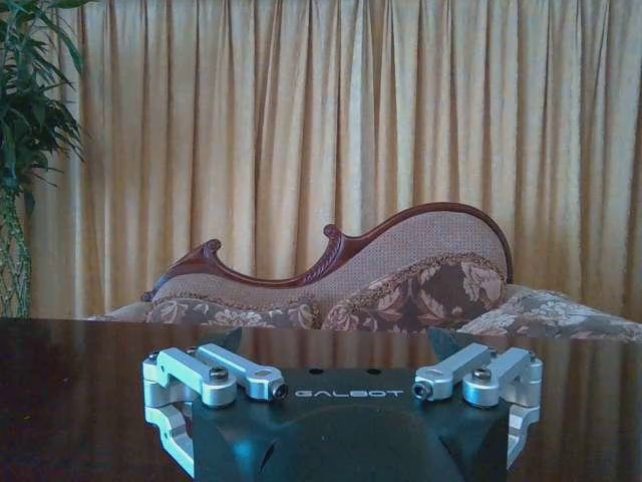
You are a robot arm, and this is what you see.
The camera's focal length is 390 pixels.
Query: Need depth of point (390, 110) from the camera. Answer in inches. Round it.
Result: 89 inches
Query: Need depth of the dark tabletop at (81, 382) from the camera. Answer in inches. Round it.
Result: 16 inches
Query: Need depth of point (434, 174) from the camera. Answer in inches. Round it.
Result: 90 inches
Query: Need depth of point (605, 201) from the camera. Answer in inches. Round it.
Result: 87 inches
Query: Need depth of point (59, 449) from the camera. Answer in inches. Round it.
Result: 12 inches
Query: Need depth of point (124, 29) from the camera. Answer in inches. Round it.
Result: 92 inches
